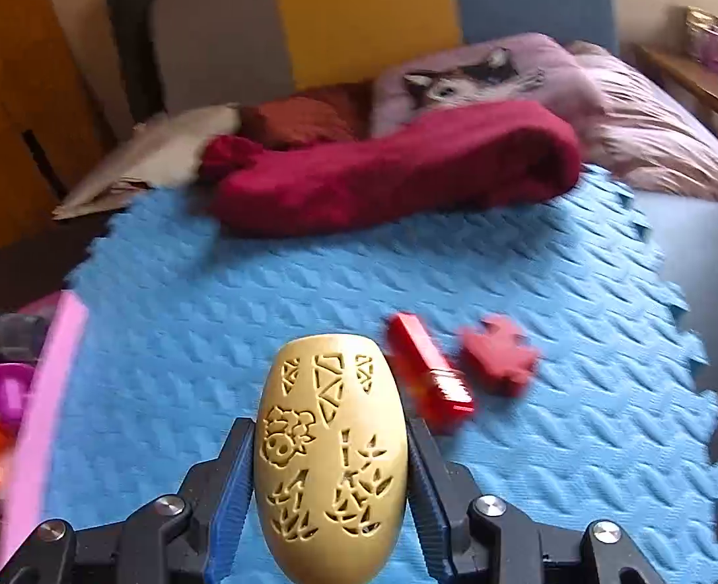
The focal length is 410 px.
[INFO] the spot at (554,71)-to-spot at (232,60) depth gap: 0.346 metres
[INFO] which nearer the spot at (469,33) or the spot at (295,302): The spot at (295,302)
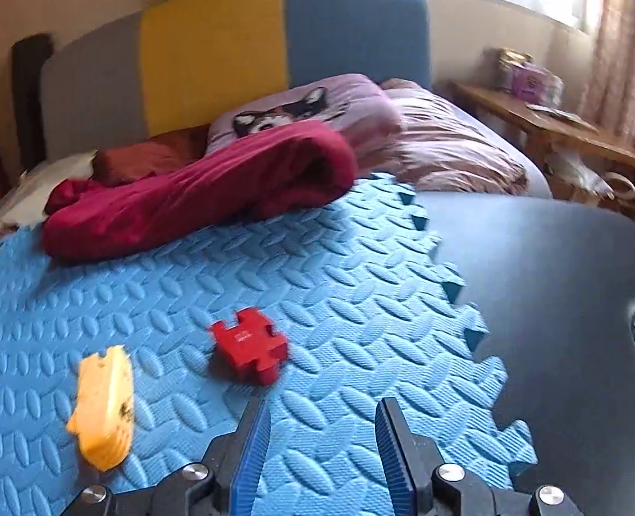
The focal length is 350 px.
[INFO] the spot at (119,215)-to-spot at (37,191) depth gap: 0.234 metres
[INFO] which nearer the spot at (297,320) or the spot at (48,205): The spot at (297,320)
